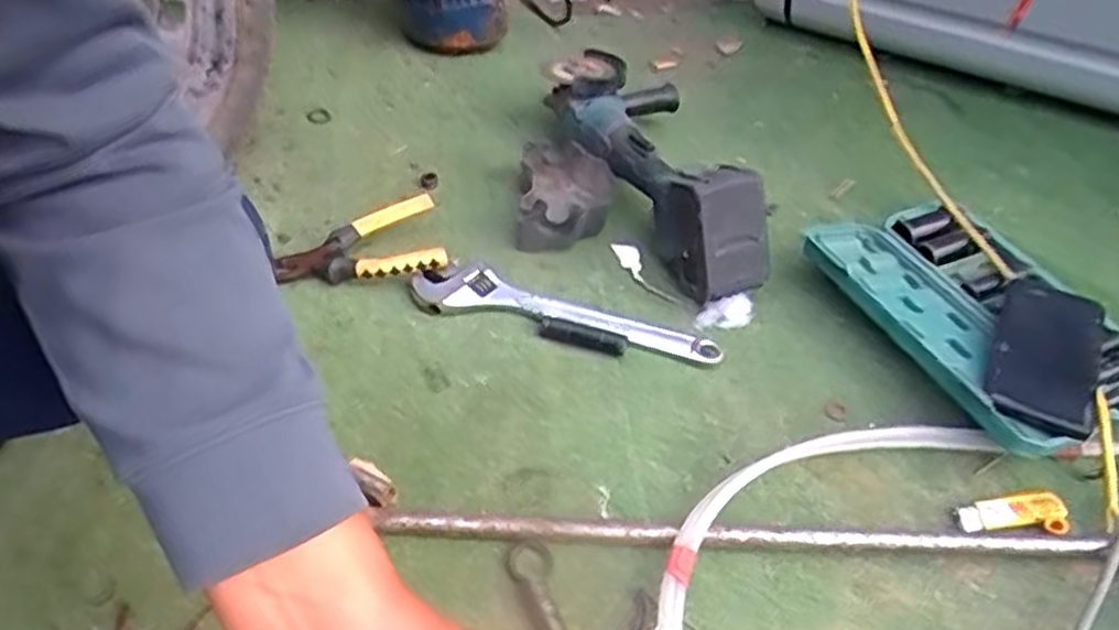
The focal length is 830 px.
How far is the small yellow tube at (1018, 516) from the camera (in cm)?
62.0
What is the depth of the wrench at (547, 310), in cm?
76.1
